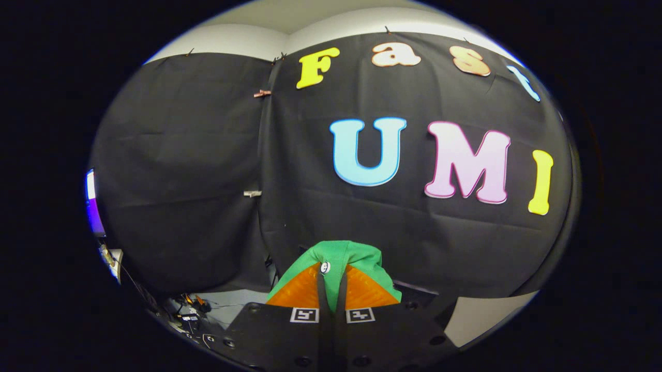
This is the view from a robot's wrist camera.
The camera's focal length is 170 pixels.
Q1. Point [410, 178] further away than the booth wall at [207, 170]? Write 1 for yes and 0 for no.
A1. 0

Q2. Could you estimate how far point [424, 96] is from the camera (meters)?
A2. Maybe 0.506 m.

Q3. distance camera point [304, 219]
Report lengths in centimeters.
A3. Approximately 88.2 cm.

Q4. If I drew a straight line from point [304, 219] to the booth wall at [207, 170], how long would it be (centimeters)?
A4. About 62.9 cm.

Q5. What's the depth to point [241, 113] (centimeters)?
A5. Approximately 83.4 cm.

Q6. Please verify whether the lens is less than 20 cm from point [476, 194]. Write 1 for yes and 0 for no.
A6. 0

